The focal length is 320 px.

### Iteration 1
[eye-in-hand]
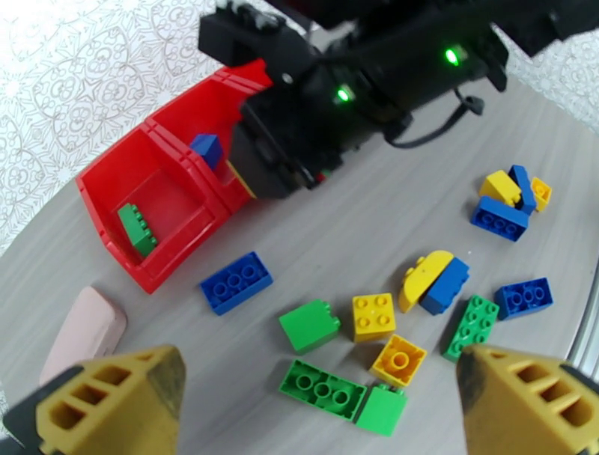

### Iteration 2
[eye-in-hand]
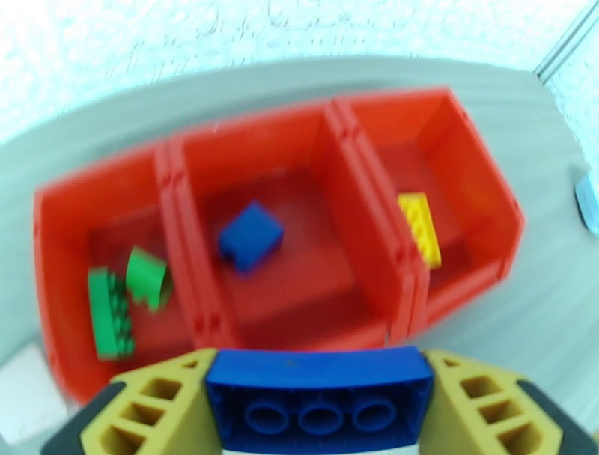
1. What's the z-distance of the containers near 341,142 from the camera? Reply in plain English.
It's roughly 20.5 centimetres from the lens.
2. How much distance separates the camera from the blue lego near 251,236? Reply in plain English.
Looks like 21.8 centimetres.
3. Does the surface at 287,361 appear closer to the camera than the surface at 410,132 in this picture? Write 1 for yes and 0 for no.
1
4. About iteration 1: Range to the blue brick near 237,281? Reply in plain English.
About 28.9 centimetres from the camera.
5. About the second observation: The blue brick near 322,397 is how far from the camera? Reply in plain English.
I'd estimate 7.7 centimetres.
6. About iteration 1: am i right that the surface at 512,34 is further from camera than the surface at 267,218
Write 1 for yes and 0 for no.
0
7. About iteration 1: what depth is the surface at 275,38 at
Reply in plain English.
It's about 17.5 centimetres away.
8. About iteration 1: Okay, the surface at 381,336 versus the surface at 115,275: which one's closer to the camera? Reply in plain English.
I'd say the surface at 381,336.
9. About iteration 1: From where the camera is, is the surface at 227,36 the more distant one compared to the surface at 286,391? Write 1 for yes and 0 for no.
0
